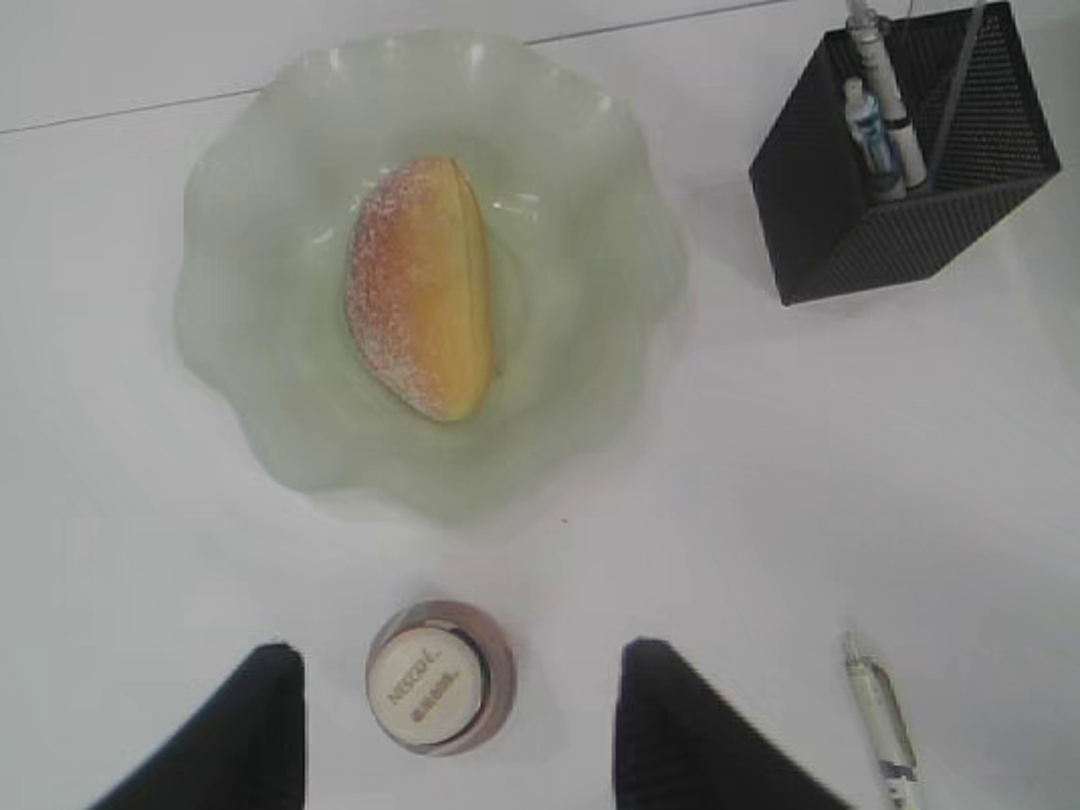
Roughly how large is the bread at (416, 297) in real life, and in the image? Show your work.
True size ≈ 10.8 cm
Edge pixels: (407, 164), (425, 412)
Apparent size = √((425 − 407)² + (412 − 164)²) = 249 px
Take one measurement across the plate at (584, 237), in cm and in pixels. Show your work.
True size ≈ 21.1 cm
Edge pixels: (187, 251), (673, 295)
Apparent size = √((673 − 187)² + (295 − 251)²) = 488 px
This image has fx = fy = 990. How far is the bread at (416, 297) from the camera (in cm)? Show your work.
Depth = focal length × true size / apparent size = 990 × 10.8 / 249 = 42.9 cm
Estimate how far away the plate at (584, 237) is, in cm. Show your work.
Depth = focal length × true size / apparent size = 990 × 21.1 / 488 = 42.8 cm
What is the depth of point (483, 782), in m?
0.433
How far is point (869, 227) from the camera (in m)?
0.380
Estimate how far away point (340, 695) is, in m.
0.444
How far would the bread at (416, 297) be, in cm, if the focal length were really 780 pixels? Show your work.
Depth = focal length × true size / apparent size = 780 × 10.8 / 249 = 33.8 cm
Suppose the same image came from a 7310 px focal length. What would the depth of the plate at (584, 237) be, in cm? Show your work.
Depth = focal length × true size / apparent size = 7310 × 21.1 / 488 = 316.1 cm
